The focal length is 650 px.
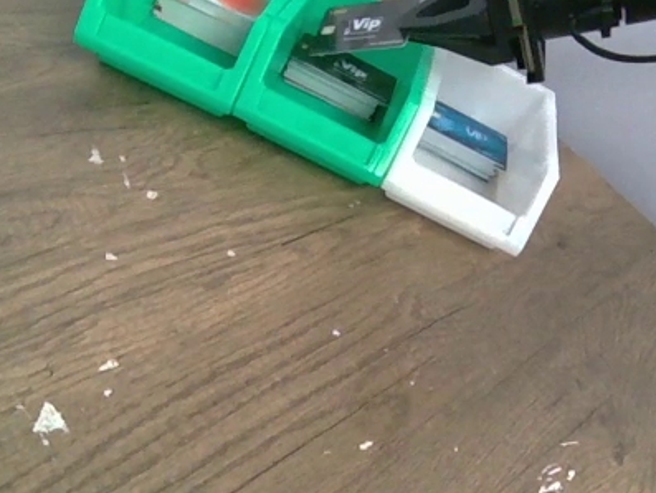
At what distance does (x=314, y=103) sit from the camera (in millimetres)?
580

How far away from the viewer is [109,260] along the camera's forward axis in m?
0.39

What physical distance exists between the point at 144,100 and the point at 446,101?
0.28 metres

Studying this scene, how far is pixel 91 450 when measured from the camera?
305mm

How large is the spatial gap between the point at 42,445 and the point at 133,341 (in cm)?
7.4

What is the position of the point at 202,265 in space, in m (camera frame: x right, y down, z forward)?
(-0.078, 0.012, 0.410)

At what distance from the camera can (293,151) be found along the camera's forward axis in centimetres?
50.8

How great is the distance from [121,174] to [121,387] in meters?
0.16

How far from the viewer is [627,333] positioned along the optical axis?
1.741 feet

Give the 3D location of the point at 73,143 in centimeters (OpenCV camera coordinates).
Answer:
(-16.8, -6.8, 44.1)

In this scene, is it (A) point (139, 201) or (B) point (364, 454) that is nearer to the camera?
(B) point (364, 454)

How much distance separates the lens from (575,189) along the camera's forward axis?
0.66m

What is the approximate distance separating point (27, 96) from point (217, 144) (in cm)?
13.1

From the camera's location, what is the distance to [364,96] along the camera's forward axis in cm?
57.9

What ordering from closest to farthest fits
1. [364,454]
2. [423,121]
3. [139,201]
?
1. [364,454]
2. [139,201]
3. [423,121]

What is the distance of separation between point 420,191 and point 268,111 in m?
0.13

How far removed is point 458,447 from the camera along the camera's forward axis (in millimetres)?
386

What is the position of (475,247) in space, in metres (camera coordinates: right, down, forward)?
(0.121, 0.001, 0.530)

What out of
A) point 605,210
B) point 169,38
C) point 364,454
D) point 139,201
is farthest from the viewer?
point 605,210

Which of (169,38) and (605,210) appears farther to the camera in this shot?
(605,210)

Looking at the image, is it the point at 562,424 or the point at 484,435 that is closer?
the point at 484,435

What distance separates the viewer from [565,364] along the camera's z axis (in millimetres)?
475

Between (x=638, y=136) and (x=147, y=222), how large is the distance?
562 millimetres
